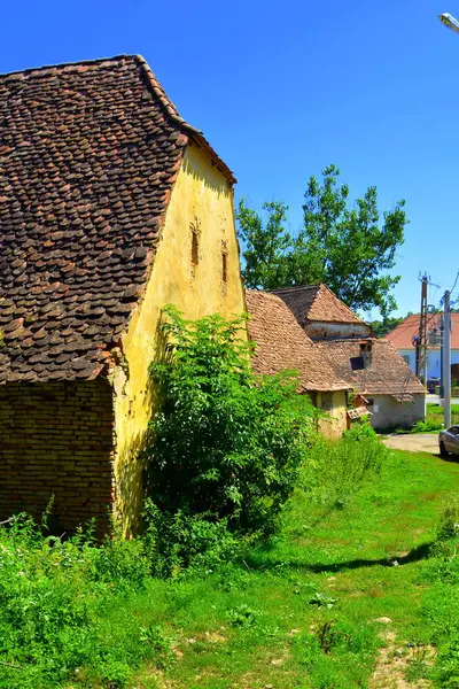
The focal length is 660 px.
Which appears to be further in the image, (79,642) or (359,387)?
(359,387)

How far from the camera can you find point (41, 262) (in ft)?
35.4

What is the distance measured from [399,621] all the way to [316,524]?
4.59 metres

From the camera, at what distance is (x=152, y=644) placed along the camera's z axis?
6.52 metres

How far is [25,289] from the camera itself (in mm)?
10445

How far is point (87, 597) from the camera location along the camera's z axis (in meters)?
6.79

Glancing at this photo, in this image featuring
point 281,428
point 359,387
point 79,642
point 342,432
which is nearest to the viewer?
point 79,642

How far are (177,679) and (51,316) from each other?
561 centimetres

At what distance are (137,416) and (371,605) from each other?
416 centimetres

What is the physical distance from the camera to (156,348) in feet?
34.9

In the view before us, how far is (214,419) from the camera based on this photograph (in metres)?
9.89

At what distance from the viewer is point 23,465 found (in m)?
9.29

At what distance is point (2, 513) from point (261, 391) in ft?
15.2

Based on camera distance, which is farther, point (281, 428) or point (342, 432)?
point (342, 432)

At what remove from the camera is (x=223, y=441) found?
998 cm

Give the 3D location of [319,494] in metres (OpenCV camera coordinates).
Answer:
(1.96, 3.25, 14.31)

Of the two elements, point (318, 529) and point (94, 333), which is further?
point (318, 529)

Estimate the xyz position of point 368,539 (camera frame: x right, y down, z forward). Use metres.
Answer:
(2.45, 3.41, 11.55)

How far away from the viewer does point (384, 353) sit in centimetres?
3956

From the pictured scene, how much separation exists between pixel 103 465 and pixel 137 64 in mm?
8785

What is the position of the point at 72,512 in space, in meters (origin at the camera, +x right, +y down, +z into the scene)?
(-2.16, 2.32, 9.09)

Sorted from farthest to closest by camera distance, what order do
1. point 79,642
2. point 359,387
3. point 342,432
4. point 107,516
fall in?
point 359,387
point 342,432
point 107,516
point 79,642

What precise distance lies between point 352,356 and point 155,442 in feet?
96.2
